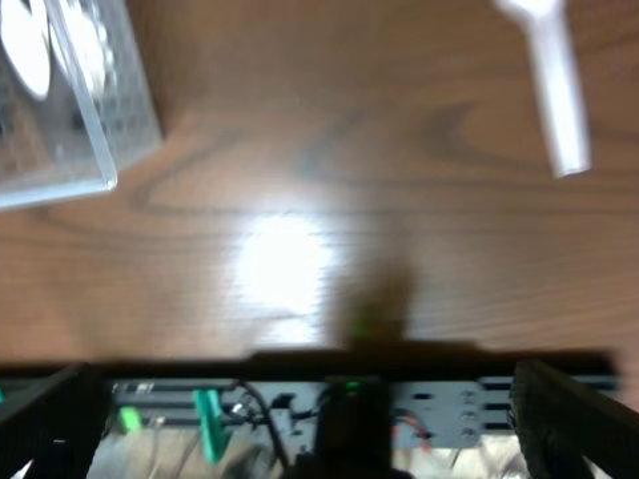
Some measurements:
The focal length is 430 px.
Q1. Which of these two is further from the camera: the point at [241, 437], the point at [72, 133]?
A1. point at [241, 437]

Q2. Can you tell how far the point at [214, 193] is from the camera? (Unit: centimeters) Just the number.
A2. 33.2

Q3. Give the depth of the point at [248, 341] relative to the camera. (Unit: centimeters) Just the number.
A3. 37.8

Q4. What's the distance to the point at [273, 184] from the camera position? (Unit: centimeters) Just the number.
A4. 32.3

Q5. I'd like the distance from the camera to the point at [195, 269]. (Unit: centimeters) Just the number.
A5. 35.9

